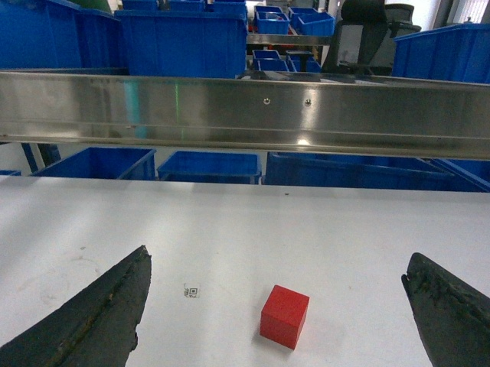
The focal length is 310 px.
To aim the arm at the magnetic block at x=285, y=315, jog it 0.019 m to the right and 0.164 m down.
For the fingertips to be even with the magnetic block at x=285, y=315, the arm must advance 0.105 m.
